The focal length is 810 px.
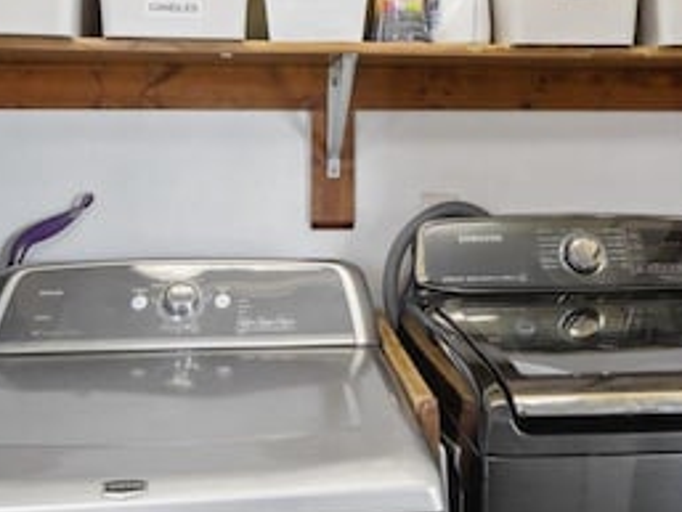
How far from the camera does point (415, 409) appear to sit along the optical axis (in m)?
1.16

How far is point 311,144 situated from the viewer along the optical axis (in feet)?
5.88

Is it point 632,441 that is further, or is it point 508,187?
point 508,187

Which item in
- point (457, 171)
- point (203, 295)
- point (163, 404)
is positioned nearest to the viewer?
point (163, 404)

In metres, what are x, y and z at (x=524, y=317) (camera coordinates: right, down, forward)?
(0.34, 0.11, 1.48)

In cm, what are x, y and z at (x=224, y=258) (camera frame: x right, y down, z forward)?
(-23, 0, 163)

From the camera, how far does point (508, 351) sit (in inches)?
48.9

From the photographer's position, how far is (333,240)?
6.03ft

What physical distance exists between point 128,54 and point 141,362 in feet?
1.81

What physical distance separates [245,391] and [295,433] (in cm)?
22

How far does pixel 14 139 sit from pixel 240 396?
0.86 metres

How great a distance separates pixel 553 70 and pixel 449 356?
90cm

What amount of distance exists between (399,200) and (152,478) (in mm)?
1029

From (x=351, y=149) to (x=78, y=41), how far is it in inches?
26.1

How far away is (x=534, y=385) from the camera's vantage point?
1046 mm

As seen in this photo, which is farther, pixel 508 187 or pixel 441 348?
pixel 508 187

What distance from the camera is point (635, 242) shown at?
5.29 feet

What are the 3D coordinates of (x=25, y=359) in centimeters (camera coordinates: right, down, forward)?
(-55, 18, 149)

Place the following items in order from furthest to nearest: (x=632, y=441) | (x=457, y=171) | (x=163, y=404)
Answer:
(x=457, y=171), (x=163, y=404), (x=632, y=441)

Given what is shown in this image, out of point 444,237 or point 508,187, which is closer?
point 444,237

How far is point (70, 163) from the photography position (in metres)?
1.75

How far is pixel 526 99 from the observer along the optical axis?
185 cm

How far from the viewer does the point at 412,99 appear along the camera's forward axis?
181cm
